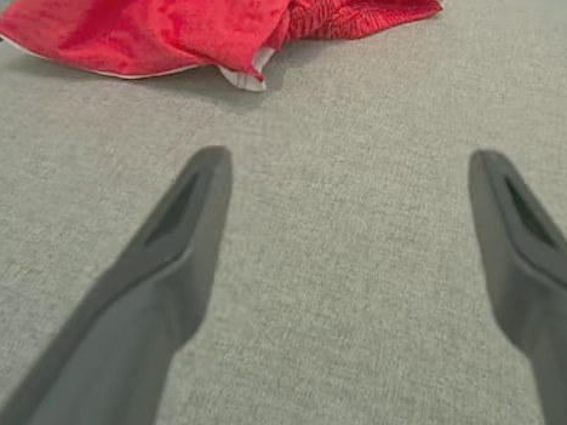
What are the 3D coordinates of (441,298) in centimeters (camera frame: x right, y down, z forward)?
(6.2, 3.3, 23.3)

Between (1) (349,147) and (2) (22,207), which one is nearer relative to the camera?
(2) (22,207)

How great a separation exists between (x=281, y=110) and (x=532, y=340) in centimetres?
23.8

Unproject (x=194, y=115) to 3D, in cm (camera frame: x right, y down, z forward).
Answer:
(-4.4, -5.0, 29.8)

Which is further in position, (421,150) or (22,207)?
(421,150)

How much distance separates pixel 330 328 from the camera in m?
0.223

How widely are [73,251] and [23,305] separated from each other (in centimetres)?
2.6

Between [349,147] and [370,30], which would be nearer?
[349,147]

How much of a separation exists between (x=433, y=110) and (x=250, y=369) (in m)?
0.175

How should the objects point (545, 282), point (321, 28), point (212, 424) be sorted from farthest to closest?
1. point (321, 28)
2. point (212, 424)
3. point (545, 282)

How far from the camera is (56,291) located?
22.7 centimetres

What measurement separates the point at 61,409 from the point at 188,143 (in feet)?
0.733

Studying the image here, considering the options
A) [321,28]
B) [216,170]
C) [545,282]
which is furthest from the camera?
[321,28]

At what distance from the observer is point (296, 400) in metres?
0.208

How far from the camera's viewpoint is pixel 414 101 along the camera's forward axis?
12.55 inches

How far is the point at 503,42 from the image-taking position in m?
0.381

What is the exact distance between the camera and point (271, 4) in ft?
0.954

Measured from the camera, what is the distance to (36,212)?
25.1 centimetres

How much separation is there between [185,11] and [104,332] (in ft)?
0.836

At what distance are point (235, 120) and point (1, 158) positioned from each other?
0.107 metres

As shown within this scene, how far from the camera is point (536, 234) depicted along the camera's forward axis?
8.5 cm

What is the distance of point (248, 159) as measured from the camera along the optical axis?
27.8cm

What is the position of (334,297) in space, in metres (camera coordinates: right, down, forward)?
(0.020, 0.032, 0.231)
